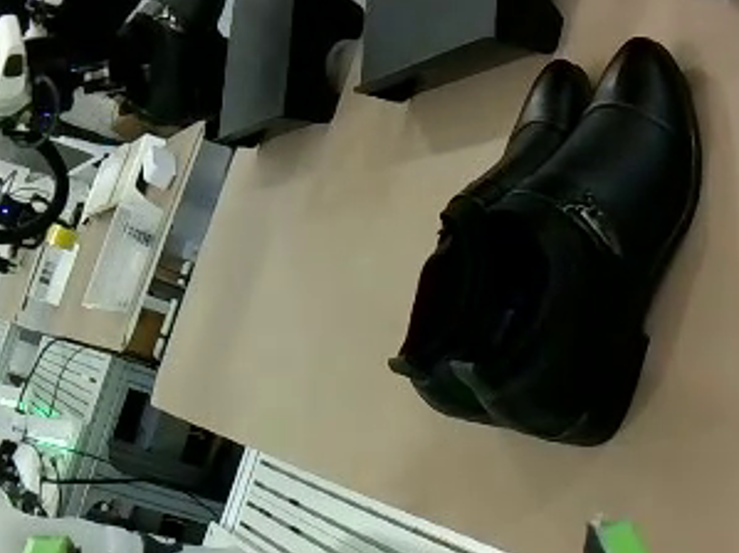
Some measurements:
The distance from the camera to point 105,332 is 87.6 in.
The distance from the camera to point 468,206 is 21.4 in.
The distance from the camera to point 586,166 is 20.5 in.
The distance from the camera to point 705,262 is 19.7 in.
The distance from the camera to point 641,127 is 20.9 in.
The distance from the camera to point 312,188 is 40.2 in.
